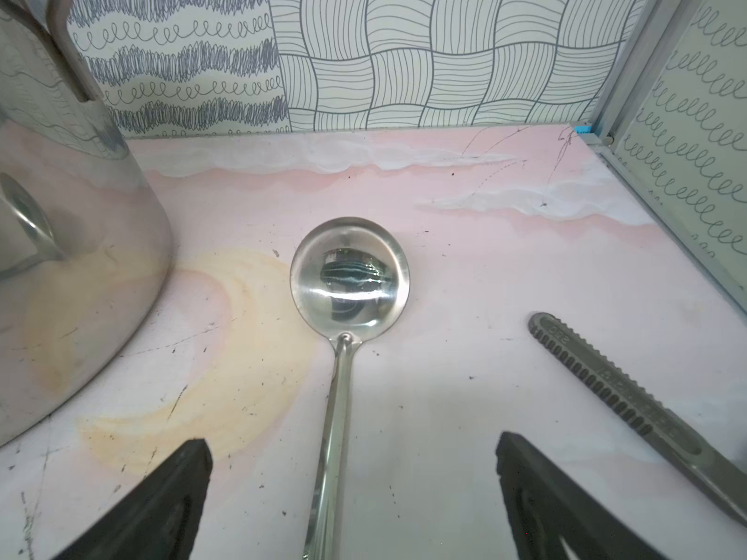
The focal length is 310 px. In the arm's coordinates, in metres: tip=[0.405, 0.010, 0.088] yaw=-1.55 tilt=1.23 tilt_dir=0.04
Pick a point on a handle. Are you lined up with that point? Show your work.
Handle: pixel (320, 528)
Spot straight below the gripper: (355, 504)
Offset right in the image ≈ -0.016 m
Offset up in the image ≈ -0.009 m
Image right, in the arm's axes = (cos(yaw), sin(yaw)) = (cos(-1.55), sin(-1.55)) = (0.021, -1.000)
Image up, in the arm's axes = (-sin(yaw), cos(yaw)) = (1.000, 0.021)
Move = offset right × image right + offset up × image up = -0.016 × (0.021, -1.000) + (-0.009) × (1.000, 0.021) = (-0.009, 0.016) m
Target = tip + move = (0.405, 0.010) + (-0.009, 0.016) = (0.396, 0.026) m
Distance to move = √((-0.009)² + 0.016²) = 0.018 m
Lined up (within 0.02 m)? 0.018 < 0.02, so yes
